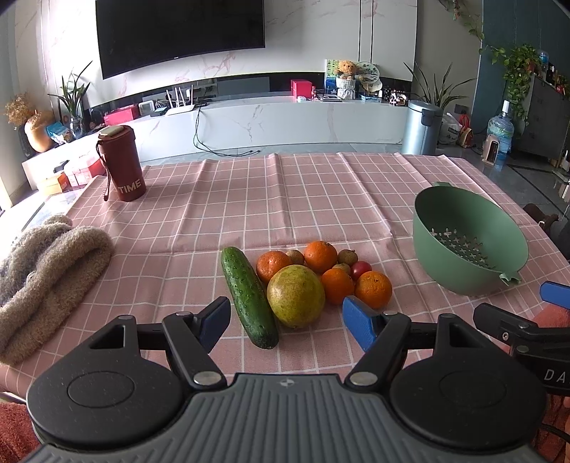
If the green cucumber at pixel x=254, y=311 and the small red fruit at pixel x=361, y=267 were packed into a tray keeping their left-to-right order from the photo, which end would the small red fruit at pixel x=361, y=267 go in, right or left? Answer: right
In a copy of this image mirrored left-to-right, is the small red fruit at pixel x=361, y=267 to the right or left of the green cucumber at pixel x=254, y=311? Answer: left
